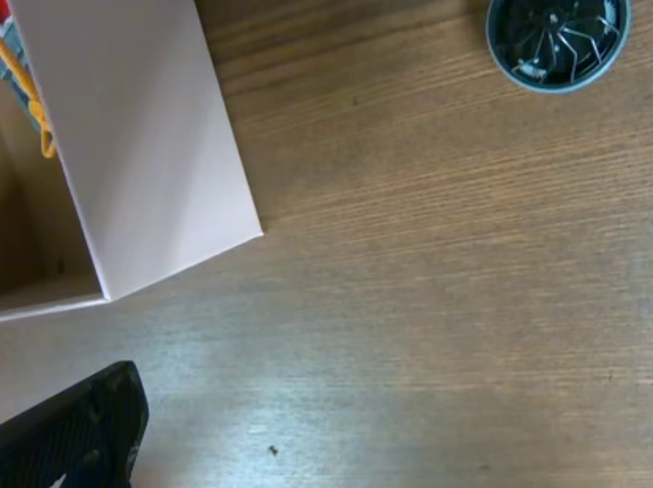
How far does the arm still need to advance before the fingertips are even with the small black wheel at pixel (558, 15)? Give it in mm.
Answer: 129 mm
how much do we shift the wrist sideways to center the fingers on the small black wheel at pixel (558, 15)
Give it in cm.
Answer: right by 6.1 cm
